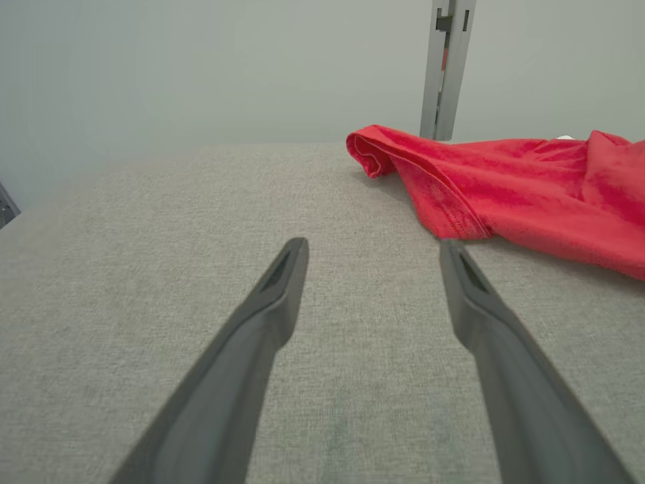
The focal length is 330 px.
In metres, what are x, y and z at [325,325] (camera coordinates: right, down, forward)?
(0.002, 0.050, 0.199)

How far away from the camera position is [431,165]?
0.831ft

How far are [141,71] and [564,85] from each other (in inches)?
33.58

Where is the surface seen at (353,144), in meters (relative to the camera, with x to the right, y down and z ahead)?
(0.030, -0.091, 0.301)

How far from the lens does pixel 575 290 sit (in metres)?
0.198

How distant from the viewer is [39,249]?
288 millimetres

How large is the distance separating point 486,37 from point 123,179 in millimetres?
650

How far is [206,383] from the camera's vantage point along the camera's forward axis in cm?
6.4

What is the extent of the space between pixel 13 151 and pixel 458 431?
0.985m

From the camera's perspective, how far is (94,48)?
0.620 meters

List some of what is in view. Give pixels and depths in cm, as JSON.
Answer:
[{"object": "shirt", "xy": [605, 194], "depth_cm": 23.4}]

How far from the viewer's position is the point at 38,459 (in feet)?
0.534

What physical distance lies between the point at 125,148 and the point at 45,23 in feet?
0.809

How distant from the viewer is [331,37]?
591 mm

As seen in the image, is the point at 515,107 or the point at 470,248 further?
the point at 515,107

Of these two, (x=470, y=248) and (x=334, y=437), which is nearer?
(x=334, y=437)

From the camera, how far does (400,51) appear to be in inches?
23.59

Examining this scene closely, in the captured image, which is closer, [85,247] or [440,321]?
[440,321]
